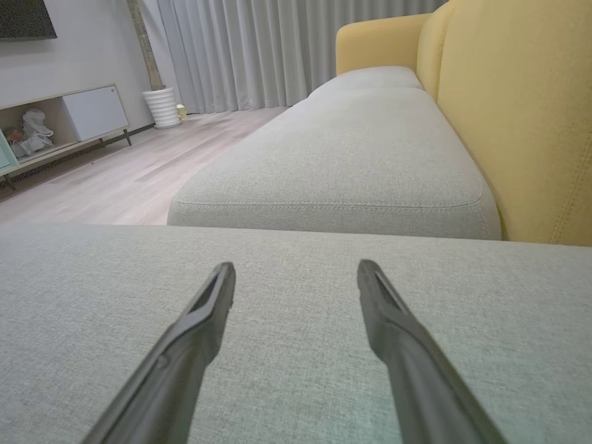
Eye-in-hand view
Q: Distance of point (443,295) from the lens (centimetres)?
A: Its depth is about 20.2 centimetres.
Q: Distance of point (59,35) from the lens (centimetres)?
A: Close to 237.9 centimetres.
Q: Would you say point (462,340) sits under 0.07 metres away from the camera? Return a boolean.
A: false
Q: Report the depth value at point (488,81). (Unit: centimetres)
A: Maybe 58.8 centimetres.
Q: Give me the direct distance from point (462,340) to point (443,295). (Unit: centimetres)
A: Around 4.1 centimetres.
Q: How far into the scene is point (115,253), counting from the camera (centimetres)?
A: Roughly 30.9 centimetres from the viewpoint.
